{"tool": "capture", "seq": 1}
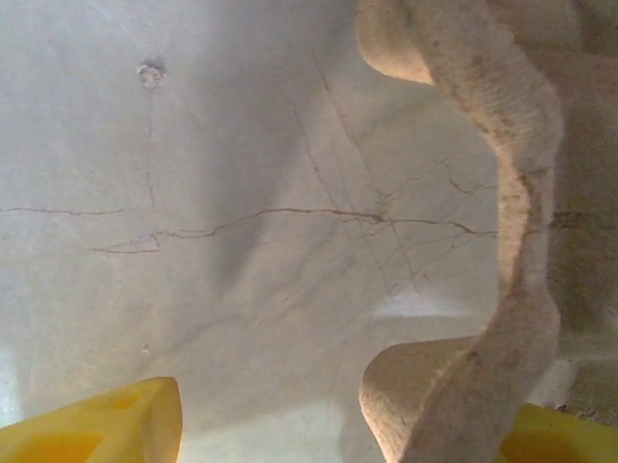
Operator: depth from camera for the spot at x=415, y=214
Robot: 10.8 cm.
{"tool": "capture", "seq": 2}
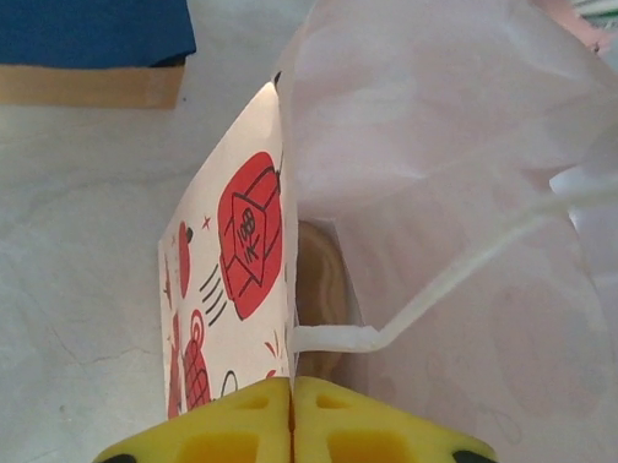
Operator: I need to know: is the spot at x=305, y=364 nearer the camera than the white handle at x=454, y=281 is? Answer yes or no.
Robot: No.
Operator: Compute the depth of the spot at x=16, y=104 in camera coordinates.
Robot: 32.3 cm.
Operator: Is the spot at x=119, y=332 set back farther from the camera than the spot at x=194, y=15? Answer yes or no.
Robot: No.
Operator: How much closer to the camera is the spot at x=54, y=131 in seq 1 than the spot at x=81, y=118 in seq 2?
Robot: 25.6 cm.
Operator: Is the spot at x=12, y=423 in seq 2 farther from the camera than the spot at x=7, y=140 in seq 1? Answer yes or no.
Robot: Yes.
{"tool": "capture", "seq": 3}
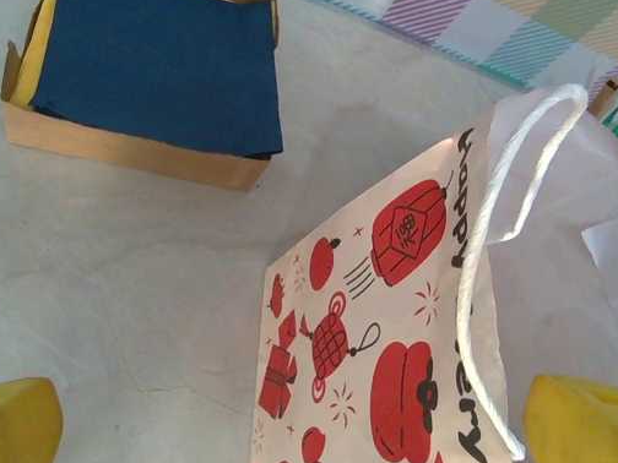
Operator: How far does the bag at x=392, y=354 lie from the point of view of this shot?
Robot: 24.6 cm.
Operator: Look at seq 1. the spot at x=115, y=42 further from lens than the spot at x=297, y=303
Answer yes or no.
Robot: No.
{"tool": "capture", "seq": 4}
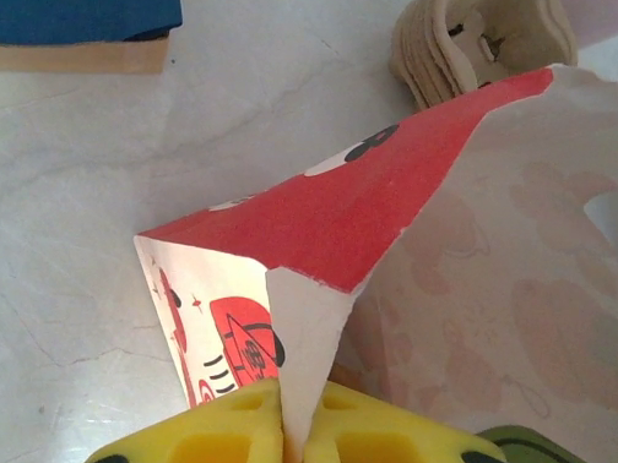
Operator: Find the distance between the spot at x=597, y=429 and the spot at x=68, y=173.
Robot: 30.6 cm.
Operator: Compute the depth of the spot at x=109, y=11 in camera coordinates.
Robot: 25.2 cm.
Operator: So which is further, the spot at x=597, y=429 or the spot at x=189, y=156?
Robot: The spot at x=189, y=156.
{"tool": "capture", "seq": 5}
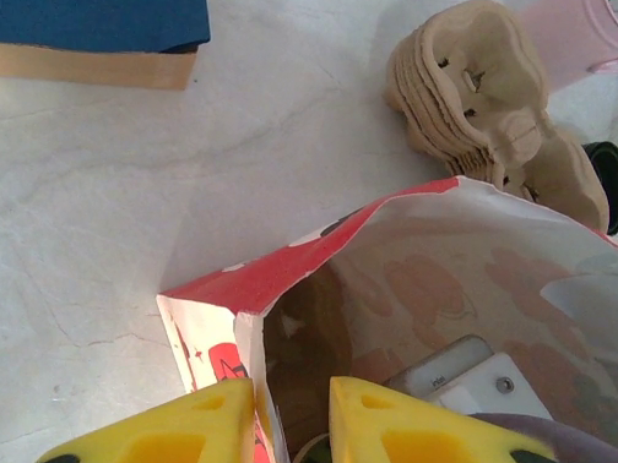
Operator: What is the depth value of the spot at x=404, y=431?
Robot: 7.1 cm.
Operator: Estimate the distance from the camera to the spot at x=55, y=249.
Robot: 31.0 cm.
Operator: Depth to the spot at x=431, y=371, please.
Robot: 16.4 cm.
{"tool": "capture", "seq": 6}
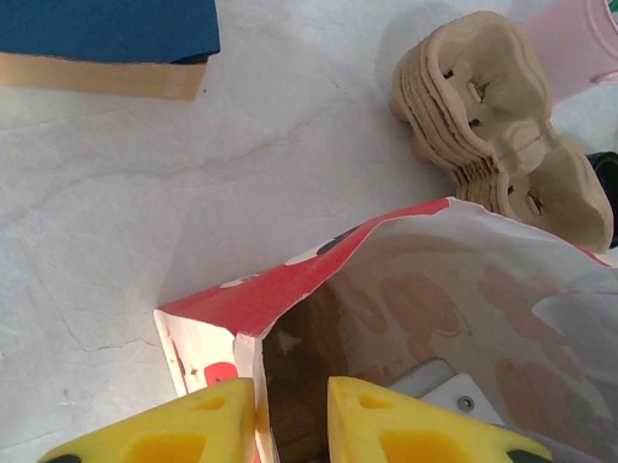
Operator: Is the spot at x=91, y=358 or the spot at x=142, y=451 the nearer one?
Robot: The spot at x=142, y=451.
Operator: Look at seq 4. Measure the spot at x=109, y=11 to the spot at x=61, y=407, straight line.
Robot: 23.5 cm.
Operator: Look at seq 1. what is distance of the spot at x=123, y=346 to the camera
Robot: 9.5 cm.
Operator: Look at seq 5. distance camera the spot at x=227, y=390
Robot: 8.3 cm.
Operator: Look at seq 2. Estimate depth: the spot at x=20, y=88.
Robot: 30.3 cm.
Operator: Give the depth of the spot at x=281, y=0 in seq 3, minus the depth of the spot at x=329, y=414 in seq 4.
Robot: 49.9 cm.
